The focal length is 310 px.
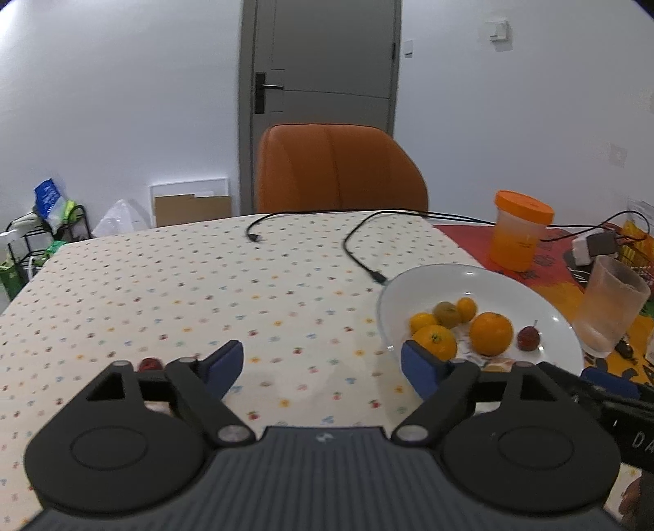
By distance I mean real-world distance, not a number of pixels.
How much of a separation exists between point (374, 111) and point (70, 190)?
184.8 centimetres

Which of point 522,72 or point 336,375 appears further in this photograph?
point 522,72

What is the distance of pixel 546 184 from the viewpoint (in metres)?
0.715

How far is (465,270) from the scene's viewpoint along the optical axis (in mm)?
316

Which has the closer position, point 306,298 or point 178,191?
point 306,298

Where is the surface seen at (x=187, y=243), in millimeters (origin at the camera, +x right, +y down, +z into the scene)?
(-204, -44, 420)

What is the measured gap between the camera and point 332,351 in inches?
9.99

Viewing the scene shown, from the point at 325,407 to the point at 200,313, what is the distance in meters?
0.161

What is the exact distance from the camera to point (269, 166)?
0.556 meters

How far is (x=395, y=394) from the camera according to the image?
21.7 centimetres

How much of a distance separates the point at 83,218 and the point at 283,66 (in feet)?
4.674

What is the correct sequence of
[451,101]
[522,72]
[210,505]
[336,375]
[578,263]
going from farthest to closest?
1. [451,101]
2. [522,72]
3. [578,263]
4. [336,375]
5. [210,505]

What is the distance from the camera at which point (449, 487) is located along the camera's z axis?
0.042 meters

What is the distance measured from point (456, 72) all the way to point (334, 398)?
4.363 feet

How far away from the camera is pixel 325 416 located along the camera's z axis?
7.80 inches

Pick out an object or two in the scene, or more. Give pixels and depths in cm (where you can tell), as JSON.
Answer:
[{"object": "small red fruit", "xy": [149, 364]}, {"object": "orange chair", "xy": [339, 171], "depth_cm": 70.2}, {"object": "plate", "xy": [408, 294], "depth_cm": 28.9}]

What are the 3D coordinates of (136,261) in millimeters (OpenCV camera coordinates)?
(-264, -16, 370)

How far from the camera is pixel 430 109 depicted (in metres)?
1.235
